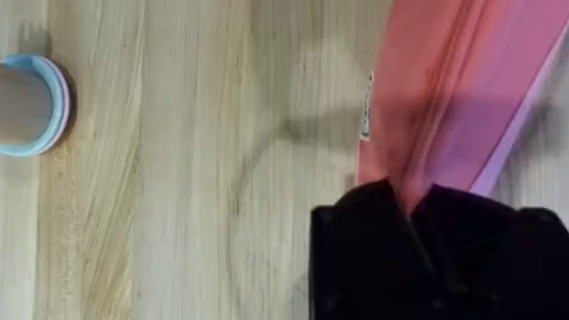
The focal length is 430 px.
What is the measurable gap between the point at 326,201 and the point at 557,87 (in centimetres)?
15.3

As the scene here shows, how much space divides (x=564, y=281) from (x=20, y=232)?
38.3 centimetres

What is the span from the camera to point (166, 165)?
1.050 feet

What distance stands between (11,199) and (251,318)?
0.225m

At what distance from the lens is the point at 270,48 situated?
29.6 centimetres

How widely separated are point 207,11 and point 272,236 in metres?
0.165

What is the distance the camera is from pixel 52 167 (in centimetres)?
35.1

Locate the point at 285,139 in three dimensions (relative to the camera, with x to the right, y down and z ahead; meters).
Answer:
(0.001, -0.014, 0.292)

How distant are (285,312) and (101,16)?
260 mm

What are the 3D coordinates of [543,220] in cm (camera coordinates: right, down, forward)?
(8.1, 1.9, 13.1)

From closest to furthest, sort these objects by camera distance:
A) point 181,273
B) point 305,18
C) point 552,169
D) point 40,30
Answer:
1. point 552,169
2. point 305,18
3. point 181,273
4. point 40,30

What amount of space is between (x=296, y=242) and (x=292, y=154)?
0.193 ft

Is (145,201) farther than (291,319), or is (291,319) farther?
(145,201)

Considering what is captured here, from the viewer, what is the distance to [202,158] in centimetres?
31.1

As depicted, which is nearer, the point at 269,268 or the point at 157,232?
the point at 269,268

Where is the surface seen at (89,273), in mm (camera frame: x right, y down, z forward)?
(-149, 87, 340)

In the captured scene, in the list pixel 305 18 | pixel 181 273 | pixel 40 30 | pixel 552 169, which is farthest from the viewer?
pixel 40 30

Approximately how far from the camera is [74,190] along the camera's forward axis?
1.132 ft

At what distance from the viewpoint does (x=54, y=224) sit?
351mm

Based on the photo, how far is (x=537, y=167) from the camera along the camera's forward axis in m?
0.245

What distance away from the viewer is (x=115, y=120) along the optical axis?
334 mm

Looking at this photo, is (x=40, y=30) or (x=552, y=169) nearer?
(x=552, y=169)

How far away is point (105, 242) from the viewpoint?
33.6 centimetres
